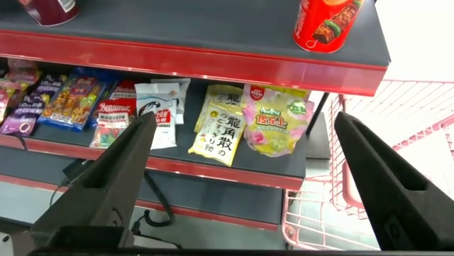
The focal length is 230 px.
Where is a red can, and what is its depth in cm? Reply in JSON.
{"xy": [327, 16], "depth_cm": 24.7}
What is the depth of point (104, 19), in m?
0.342
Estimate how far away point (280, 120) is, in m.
0.569
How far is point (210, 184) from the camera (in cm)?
104.4
